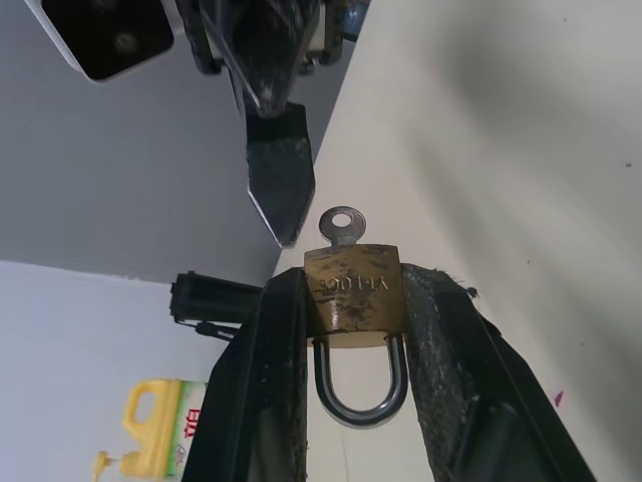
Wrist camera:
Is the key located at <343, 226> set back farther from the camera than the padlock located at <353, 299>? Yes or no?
Yes.

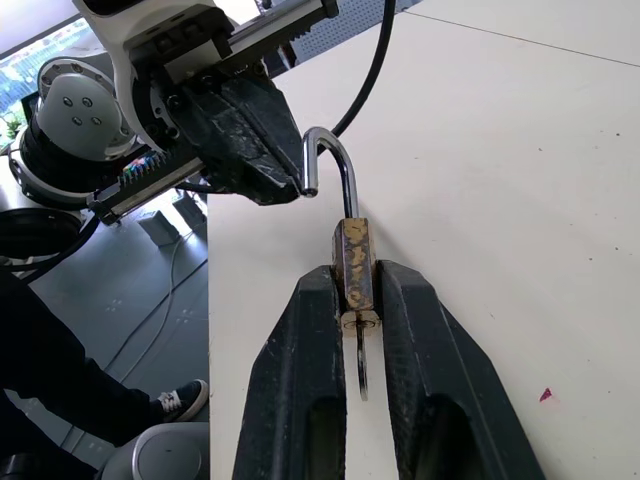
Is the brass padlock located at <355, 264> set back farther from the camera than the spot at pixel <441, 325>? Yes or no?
Yes.

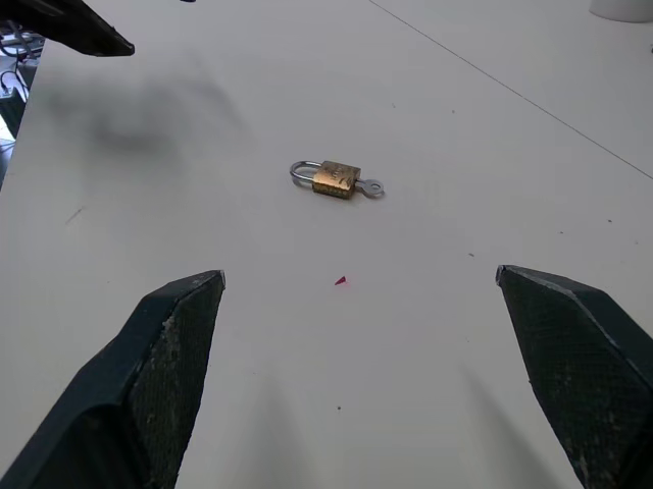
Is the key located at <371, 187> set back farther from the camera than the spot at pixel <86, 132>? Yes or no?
No.

